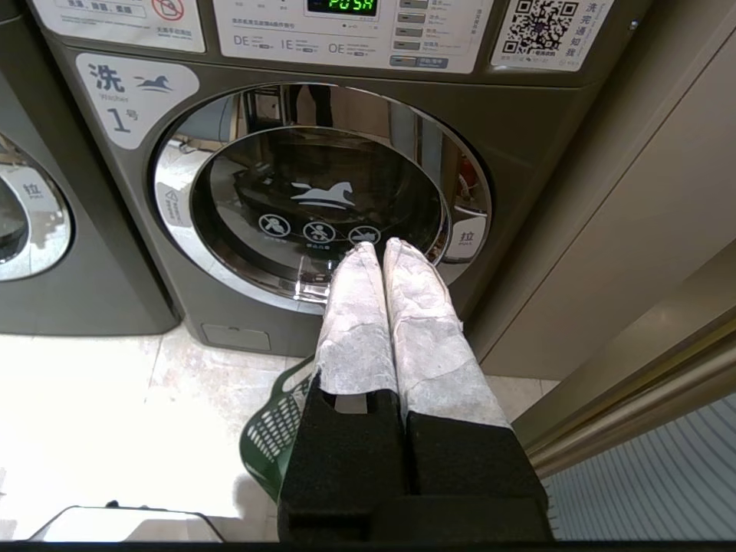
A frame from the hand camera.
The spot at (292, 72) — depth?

The camera is 55.5 centimetres from the spot at (292, 72).

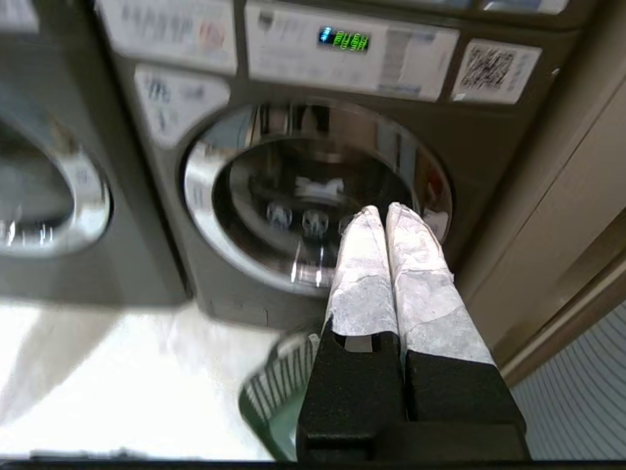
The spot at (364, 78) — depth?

The camera is 59.8 centimetres from the spot at (364, 78).

